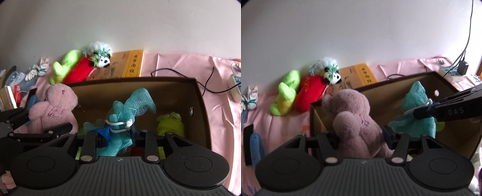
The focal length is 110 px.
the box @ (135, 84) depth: 8.0 inches
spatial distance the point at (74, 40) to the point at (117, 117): 18.3 inches
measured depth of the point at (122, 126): 5.0 inches
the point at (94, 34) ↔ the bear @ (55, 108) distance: 14.4 inches
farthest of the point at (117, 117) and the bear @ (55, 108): The bear @ (55, 108)
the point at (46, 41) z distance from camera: 18.0 inches
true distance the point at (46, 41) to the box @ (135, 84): 22.6 inches
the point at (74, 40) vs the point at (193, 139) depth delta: 11.3 inches
